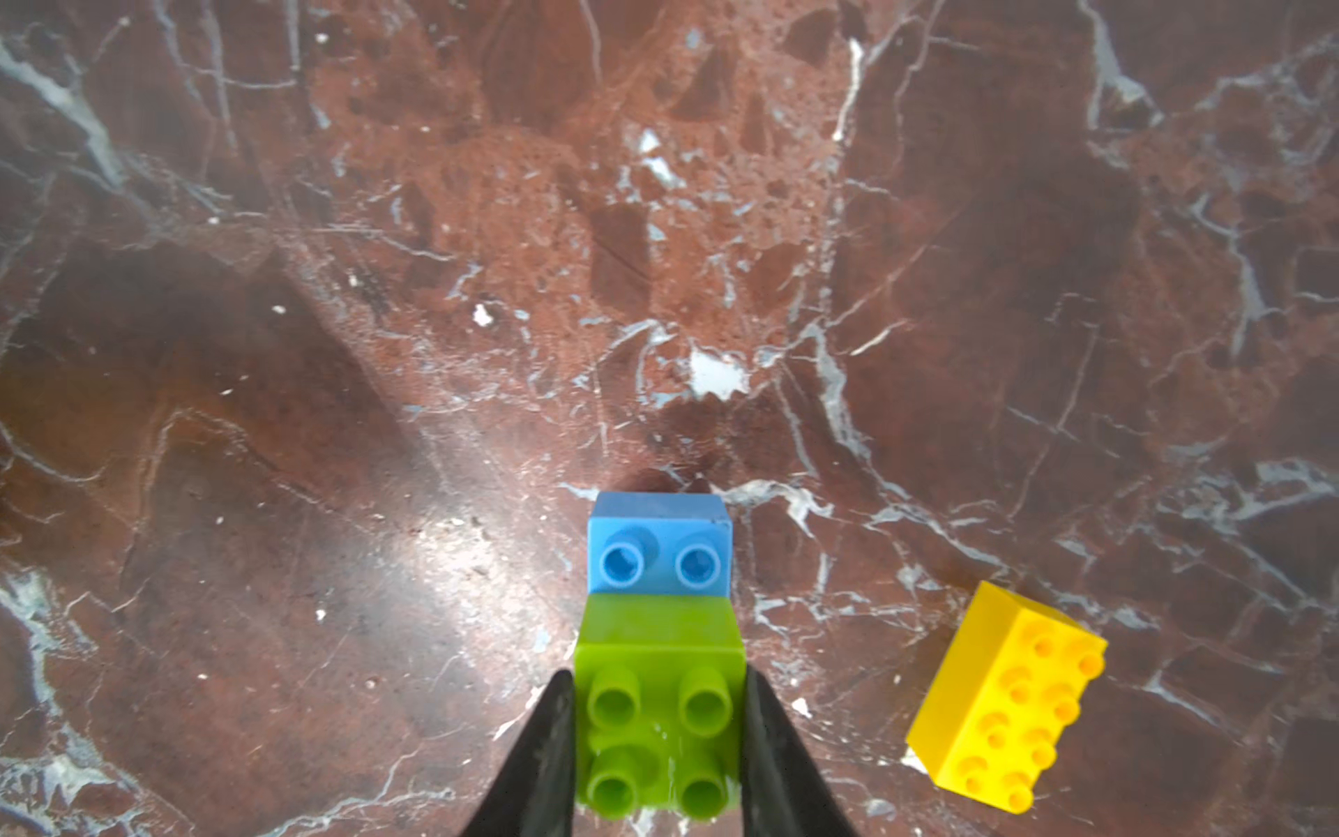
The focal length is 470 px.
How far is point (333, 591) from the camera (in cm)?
16.4
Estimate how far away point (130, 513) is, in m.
0.159
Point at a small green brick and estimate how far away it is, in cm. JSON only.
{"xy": [657, 646], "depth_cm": 8.7}
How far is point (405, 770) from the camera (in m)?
0.174
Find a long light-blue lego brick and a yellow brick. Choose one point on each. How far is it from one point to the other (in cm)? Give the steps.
Long light-blue lego brick: pixel (662, 538), depth ≈ 10.4 cm
Yellow brick: pixel (1020, 664), depth ≈ 15.2 cm
Offset across the image ≈ 12.7 cm
Depth offset = 15.2 − 10.4 = 4.8 cm
Distance = √(offset across the image² + depth offset²) = √(12.7² + 4.8²) = 13.6 cm
